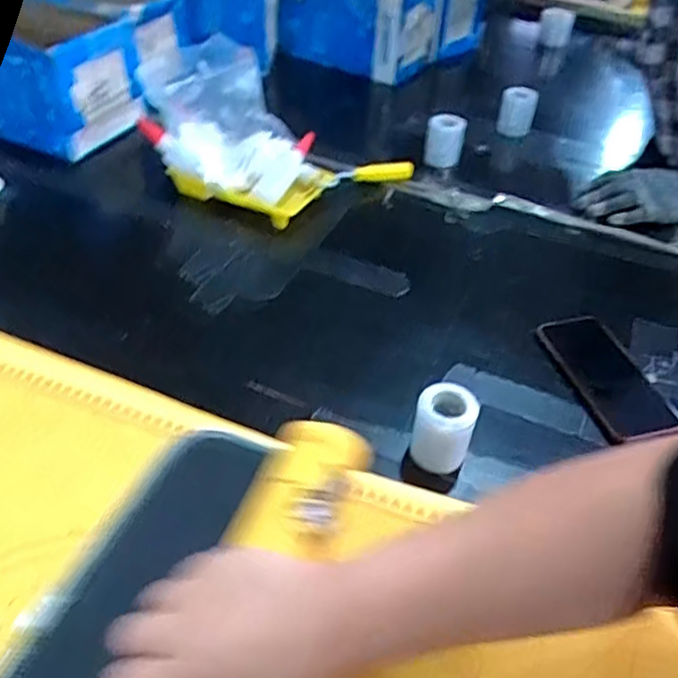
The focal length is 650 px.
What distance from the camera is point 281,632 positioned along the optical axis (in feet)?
1.110

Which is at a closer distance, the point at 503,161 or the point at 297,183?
the point at 297,183

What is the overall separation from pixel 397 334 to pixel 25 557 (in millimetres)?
405

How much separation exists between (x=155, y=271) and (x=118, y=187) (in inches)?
6.30

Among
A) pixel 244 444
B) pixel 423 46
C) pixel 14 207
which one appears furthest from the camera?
pixel 423 46

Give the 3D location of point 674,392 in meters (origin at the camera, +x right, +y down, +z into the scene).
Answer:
(0.346, 0.055, 0.669)

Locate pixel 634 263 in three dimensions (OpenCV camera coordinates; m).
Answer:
(0.371, -0.094, 0.814)

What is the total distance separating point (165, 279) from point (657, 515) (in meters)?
0.565

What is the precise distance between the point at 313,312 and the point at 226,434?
0.228 m

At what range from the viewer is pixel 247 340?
0.685 metres

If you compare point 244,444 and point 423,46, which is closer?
point 244,444

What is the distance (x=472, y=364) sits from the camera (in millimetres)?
675

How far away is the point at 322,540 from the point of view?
1.353ft

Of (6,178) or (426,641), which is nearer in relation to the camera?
(426,641)

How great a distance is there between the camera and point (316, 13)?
3.871 feet

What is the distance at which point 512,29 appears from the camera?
1418mm

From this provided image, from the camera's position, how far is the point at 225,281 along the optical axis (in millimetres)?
755

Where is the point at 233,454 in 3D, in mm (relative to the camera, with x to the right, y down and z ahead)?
(-81, 89, 504)

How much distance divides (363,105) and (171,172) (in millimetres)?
452

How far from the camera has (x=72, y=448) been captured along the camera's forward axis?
0.511 metres

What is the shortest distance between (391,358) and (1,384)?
363mm

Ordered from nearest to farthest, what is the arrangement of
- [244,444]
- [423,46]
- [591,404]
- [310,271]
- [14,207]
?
[244,444]
[591,404]
[310,271]
[14,207]
[423,46]

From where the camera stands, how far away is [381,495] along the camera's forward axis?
19.47 inches
